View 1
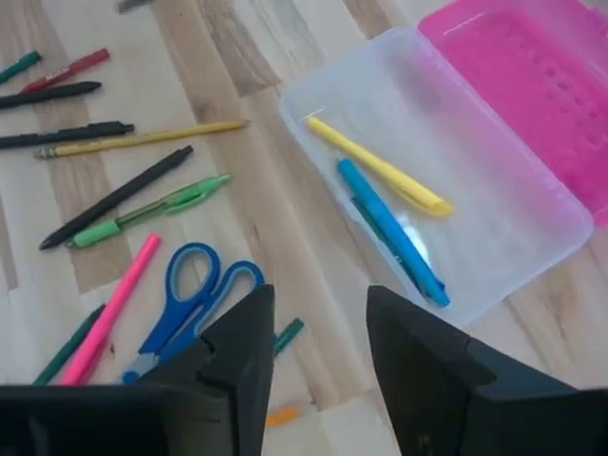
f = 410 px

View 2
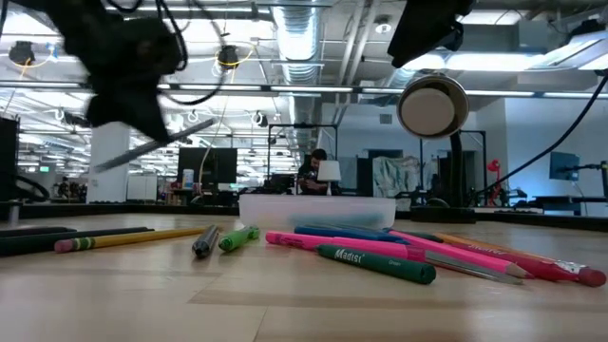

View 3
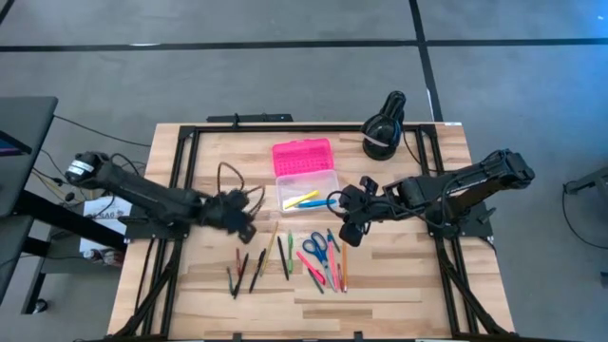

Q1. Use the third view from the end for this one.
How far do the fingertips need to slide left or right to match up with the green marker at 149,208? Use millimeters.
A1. 117 millimeters left

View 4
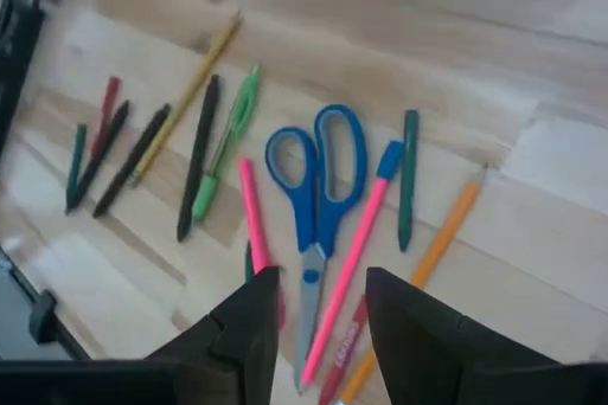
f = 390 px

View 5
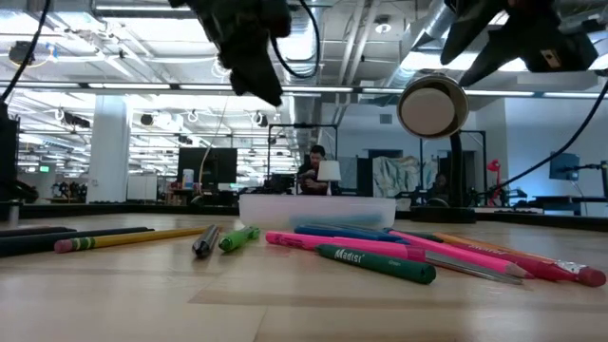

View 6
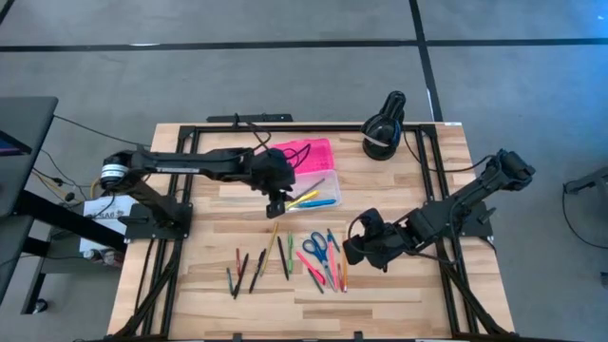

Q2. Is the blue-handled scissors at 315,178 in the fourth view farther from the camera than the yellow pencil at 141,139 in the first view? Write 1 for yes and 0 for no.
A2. 0

